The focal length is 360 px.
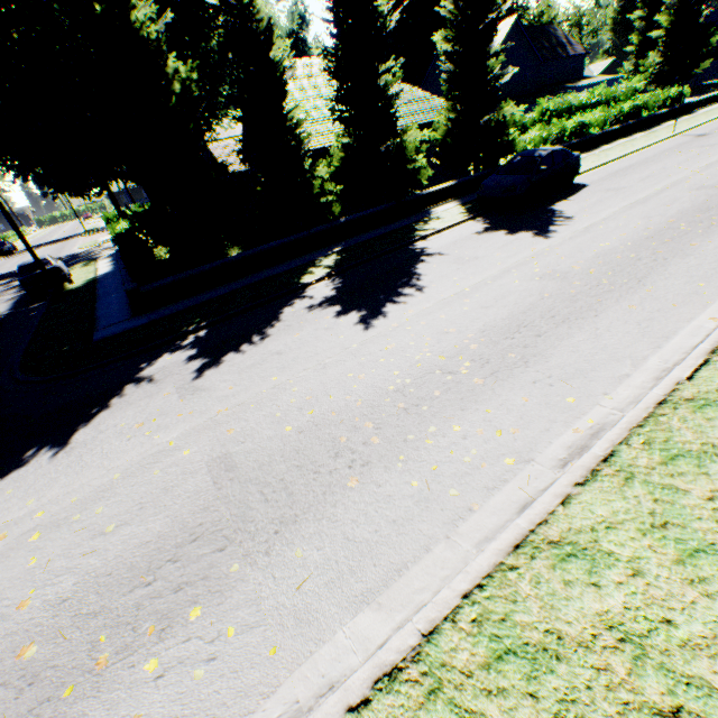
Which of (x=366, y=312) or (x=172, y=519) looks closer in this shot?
(x=172, y=519)

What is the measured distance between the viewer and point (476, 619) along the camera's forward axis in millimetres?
2840

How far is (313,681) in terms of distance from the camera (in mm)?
2814

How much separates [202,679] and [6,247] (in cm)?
6114

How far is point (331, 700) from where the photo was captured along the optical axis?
2604mm

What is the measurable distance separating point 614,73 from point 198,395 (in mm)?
105446

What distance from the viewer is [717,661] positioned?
7.80 ft

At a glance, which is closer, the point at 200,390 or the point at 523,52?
the point at 200,390

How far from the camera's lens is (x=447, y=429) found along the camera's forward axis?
15.7 feet

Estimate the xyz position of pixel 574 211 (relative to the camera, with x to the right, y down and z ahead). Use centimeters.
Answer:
(721, -493, 1199)

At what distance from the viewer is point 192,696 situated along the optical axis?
2881 mm

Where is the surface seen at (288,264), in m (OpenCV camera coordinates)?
(-2.61, -3.52, 13.34)

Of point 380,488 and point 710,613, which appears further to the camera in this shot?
point 380,488

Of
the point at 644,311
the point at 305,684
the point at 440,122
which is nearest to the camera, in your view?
the point at 305,684

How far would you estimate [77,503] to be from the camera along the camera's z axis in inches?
196

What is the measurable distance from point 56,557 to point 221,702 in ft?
9.68

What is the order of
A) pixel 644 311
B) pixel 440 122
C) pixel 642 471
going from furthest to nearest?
pixel 440 122, pixel 644 311, pixel 642 471

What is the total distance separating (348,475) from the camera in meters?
4.47

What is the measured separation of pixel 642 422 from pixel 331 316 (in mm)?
6259

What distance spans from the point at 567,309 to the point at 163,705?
25.3ft

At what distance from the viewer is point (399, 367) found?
20.5 ft

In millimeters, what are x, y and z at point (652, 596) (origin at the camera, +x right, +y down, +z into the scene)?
(2239, 1811, 2740)

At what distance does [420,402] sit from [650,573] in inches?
121
